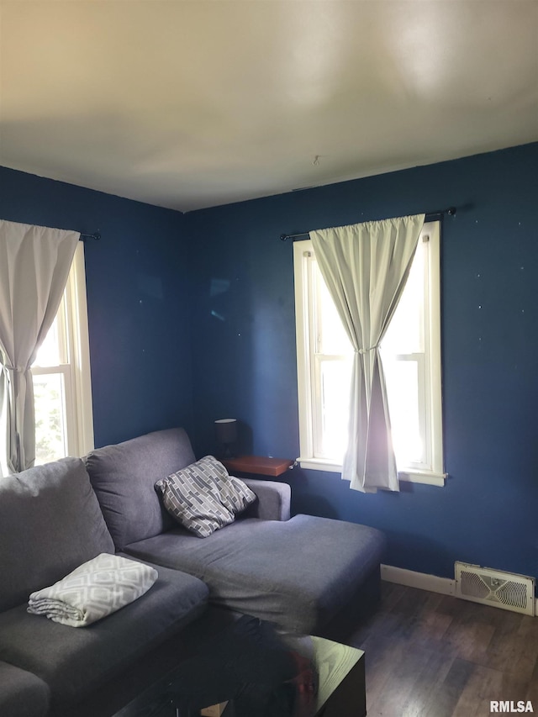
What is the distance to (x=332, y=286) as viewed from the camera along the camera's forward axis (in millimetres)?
3289

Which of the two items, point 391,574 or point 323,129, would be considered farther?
point 391,574

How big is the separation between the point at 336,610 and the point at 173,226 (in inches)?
109

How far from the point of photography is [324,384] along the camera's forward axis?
11.7 feet

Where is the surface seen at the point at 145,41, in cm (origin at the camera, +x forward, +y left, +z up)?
(167, 38, 99)

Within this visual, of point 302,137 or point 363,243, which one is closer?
point 302,137

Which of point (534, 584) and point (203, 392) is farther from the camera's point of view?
point (203, 392)

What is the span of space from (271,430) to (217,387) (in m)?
0.55

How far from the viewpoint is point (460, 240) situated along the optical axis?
9.77 feet

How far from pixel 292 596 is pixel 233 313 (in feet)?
6.71

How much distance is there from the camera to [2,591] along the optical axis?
2188 mm

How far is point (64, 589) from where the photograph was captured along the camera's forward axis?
2.14 meters

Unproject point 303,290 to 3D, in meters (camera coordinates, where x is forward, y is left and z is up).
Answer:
(3.51, -0.23, 0.45)

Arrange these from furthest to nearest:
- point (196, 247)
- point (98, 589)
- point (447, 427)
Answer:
point (196, 247)
point (447, 427)
point (98, 589)

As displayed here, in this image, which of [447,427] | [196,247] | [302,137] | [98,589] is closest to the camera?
[98,589]

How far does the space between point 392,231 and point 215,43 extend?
1676mm

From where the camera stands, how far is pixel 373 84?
2033 millimetres

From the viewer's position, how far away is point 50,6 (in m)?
1.49

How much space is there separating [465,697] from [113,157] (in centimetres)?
296

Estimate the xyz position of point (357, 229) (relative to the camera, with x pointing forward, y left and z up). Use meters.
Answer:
(3.21, -0.53, 0.77)

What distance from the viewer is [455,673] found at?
93.4 inches

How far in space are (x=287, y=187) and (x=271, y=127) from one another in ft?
3.37

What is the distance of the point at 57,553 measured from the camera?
2412mm
